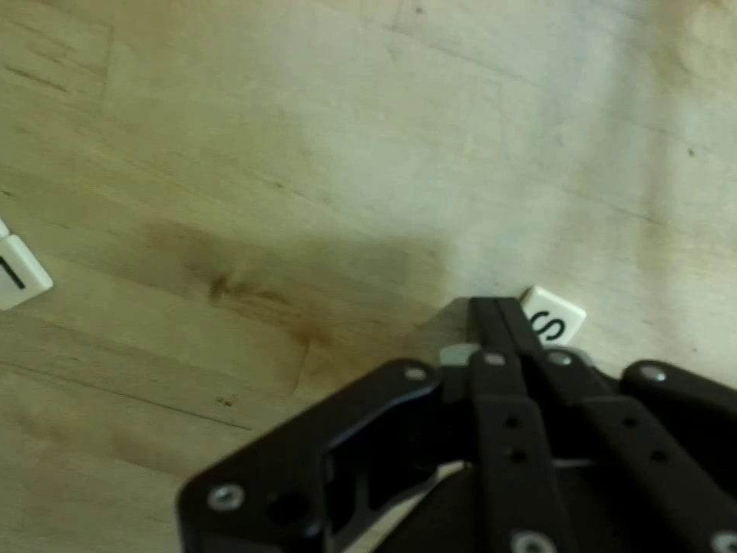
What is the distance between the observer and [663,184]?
157 mm

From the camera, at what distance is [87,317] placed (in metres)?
0.183

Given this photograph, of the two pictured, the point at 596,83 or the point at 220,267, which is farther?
the point at 220,267

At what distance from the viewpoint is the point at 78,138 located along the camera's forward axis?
0.531 ft

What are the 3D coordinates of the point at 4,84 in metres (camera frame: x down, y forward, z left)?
(-0.052, 0.157, 0.099)

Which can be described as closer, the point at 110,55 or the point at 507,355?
the point at 507,355

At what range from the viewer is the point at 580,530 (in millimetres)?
80

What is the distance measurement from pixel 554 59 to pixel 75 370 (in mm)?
176

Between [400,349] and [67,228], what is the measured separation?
0.353 feet

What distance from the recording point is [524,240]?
166 mm

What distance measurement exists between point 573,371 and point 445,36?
9.0 cm

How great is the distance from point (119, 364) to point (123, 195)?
0.058 m

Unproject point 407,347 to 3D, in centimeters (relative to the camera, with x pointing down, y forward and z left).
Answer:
(2.3, 18.1, -1.3)

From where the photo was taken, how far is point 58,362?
0.623 ft

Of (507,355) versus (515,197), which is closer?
(507,355)

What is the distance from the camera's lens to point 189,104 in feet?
0.514

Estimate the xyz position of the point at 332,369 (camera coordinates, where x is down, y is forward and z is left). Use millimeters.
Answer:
(30, 185, 12)

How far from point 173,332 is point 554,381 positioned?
121 millimetres

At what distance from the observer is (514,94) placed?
15.0 cm

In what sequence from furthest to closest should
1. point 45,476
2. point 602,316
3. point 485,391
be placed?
point 45,476, point 602,316, point 485,391

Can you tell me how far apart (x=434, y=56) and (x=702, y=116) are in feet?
0.244

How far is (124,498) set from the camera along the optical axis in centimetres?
21.0

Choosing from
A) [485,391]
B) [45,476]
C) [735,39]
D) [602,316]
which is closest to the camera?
[485,391]
